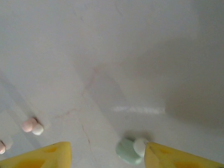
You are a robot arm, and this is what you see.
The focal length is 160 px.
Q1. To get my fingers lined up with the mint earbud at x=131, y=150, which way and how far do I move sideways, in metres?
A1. 0.018m right

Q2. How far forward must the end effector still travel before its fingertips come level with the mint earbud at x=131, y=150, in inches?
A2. 0.9in

